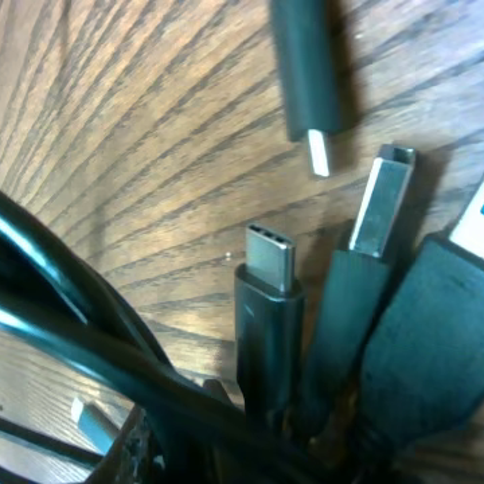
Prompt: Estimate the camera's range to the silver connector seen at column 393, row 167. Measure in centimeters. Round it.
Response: 6 centimeters

